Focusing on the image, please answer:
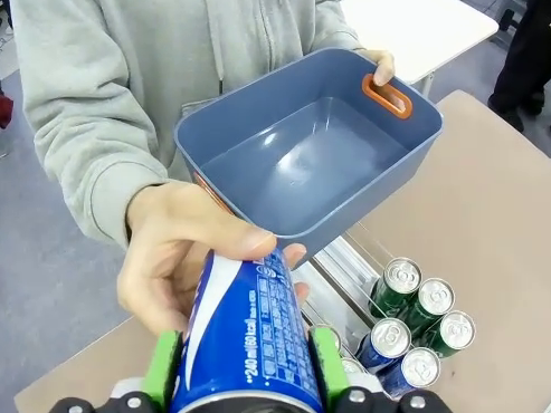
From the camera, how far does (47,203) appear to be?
182.8cm

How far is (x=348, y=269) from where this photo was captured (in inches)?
26.11

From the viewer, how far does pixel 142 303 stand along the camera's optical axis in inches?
8.00

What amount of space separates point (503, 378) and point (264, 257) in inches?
23.48

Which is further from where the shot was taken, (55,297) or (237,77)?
(55,297)

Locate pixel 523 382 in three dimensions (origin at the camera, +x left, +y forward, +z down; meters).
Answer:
(-0.429, 0.547, 0.291)

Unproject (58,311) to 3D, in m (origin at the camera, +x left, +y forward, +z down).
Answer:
(0.928, 1.511, 0.450)

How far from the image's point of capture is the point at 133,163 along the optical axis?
31.6cm

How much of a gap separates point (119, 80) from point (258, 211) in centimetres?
22.1

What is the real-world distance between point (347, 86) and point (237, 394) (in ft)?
1.666

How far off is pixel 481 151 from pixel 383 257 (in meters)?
0.368

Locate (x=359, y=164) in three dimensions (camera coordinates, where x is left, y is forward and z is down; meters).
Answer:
(-0.107, 0.505, -0.054)

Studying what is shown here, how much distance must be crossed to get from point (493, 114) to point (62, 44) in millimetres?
925

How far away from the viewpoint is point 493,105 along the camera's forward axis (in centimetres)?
202.0

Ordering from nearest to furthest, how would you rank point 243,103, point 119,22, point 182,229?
point 182,229 → point 119,22 → point 243,103

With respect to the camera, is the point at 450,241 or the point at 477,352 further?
the point at 450,241

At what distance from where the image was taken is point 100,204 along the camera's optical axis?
29.2 centimetres

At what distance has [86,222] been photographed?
1.048ft

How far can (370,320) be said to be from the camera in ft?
2.019

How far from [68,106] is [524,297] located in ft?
2.533

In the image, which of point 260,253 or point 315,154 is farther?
point 315,154

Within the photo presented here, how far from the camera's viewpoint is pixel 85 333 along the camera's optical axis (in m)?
1.466

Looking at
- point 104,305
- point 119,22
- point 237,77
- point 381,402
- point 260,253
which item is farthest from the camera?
point 104,305
